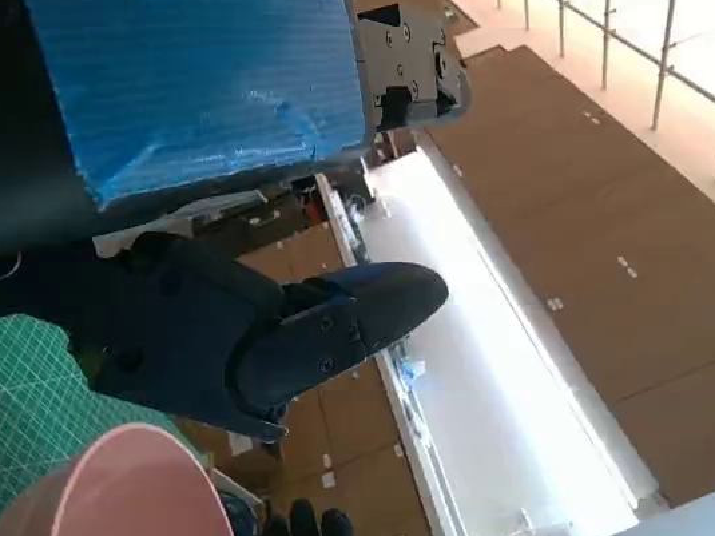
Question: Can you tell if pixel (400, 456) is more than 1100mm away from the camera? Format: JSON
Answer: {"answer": true}

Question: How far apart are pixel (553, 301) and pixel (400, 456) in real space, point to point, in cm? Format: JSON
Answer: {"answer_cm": 85.8}

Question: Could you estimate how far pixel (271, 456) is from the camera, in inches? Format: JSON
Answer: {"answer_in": 75.4}

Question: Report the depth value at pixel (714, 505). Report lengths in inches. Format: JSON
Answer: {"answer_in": 33.5}

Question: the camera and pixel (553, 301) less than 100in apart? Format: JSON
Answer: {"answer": true}

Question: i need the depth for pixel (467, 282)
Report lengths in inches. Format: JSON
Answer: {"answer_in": 100.9}

